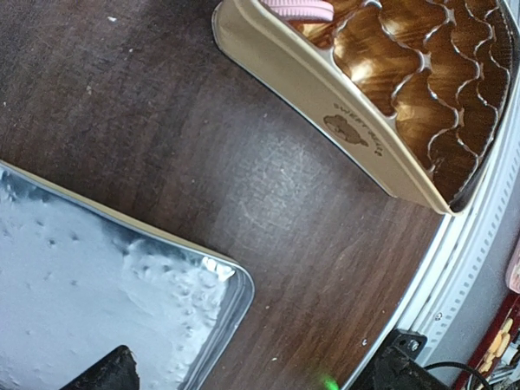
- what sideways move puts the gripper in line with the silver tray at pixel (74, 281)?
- I'd say 10.4 centimeters to the left.
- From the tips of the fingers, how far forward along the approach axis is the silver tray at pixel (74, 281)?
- 5.0 centimeters ahead.
